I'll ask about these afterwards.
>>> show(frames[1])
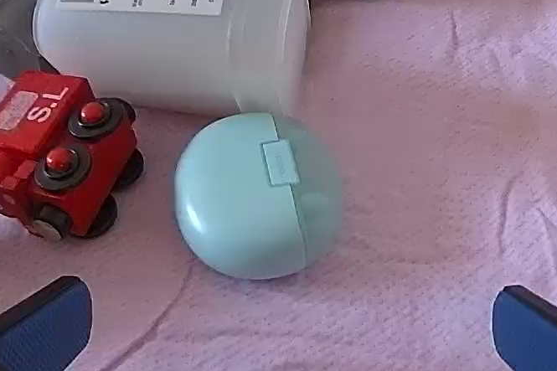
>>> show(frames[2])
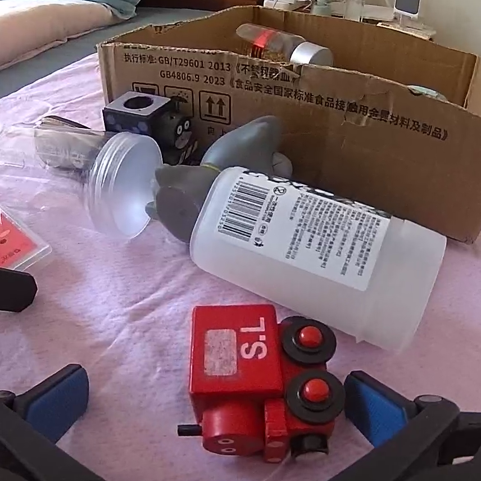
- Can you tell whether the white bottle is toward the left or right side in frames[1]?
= left
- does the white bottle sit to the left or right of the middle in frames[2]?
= right
